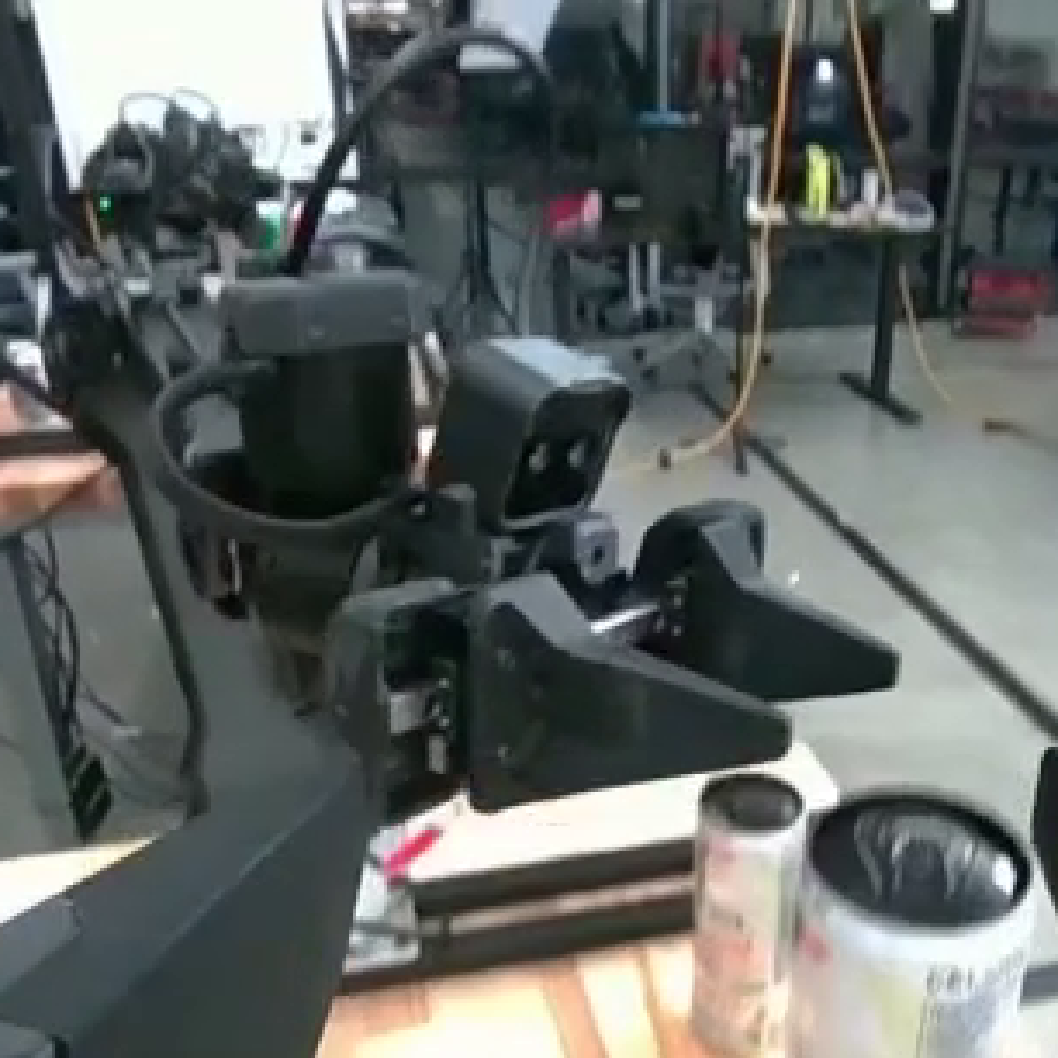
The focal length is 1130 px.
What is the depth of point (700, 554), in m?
0.355
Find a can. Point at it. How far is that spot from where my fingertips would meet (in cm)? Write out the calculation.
Where the fingertips would meet: at (728, 805), depth ≈ 10.9 cm
Can: at (914, 904), depth ≈ 27.1 cm
Ahead = object depth − fingertip depth = 27.1 − 10.9 = 16.2 cm
Right of the fingertips ≈ 6.1 cm
Down from the fingertips ≈ 5.2 cm
Straight-line distance = √(ahead² + right² + down²) = √(16.2² + 6.1² + 5.2²) = 18.1 cm
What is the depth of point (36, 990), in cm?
6.1
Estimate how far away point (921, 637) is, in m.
2.859
